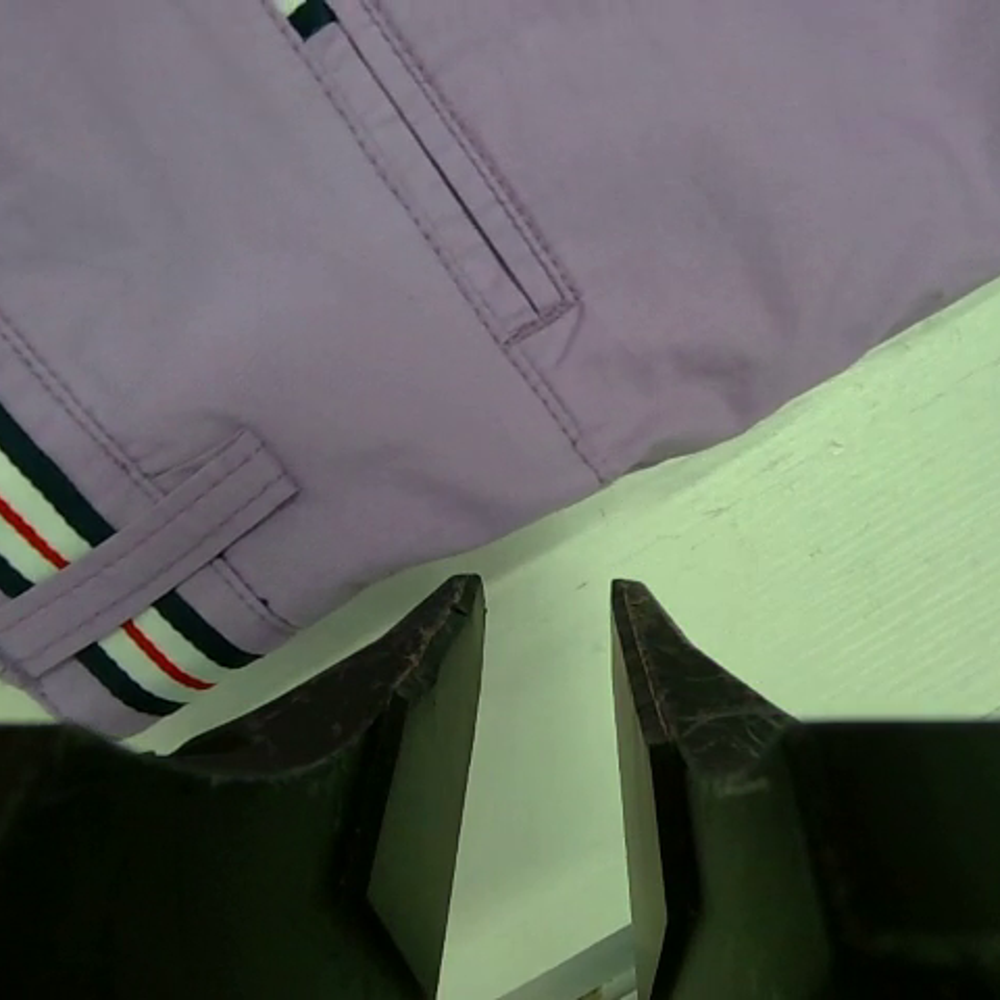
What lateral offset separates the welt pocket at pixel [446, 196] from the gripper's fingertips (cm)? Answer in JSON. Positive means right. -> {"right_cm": -1.7}
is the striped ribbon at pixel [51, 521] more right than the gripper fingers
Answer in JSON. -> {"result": false}
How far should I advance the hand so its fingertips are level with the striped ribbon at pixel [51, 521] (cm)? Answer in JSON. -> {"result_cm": 0.6}
